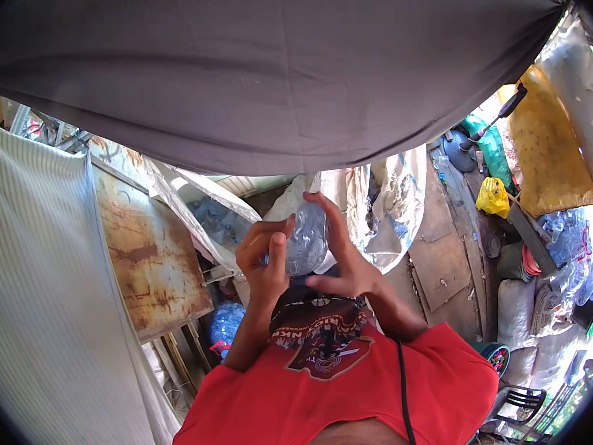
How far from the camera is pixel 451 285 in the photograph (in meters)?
1.38

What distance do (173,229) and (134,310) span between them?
2.097 feet

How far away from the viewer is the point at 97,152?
56.1 cm

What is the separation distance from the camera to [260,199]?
155.9cm

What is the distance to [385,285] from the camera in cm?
33.1

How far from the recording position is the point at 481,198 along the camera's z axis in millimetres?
1439

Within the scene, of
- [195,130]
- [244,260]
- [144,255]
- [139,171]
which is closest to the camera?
[244,260]

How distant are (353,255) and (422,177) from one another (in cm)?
97.4

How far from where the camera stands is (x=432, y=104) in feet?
2.21

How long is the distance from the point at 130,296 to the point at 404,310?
2.561ft

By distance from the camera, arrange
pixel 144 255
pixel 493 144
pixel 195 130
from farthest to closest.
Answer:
pixel 493 144 → pixel 144 255 → pixel 195 130

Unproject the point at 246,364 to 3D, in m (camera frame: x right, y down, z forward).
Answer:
(-0.085, 0.249, 0.335)

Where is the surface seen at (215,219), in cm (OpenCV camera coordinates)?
(-43.9, -1.3, 118.6)

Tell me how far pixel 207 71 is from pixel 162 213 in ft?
2.90

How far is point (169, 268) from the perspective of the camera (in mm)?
926

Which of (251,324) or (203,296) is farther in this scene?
(203,296)

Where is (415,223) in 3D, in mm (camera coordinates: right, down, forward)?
(725, 13, 1262)

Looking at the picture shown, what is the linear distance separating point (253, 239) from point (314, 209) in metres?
0.09

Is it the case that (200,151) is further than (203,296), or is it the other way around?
(203,296)

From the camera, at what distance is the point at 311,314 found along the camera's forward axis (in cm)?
48.3

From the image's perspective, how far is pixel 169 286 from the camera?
86.6 centimetres

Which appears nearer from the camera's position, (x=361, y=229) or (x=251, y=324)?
(x=251, y=324)

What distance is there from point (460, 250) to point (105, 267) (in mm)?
2042
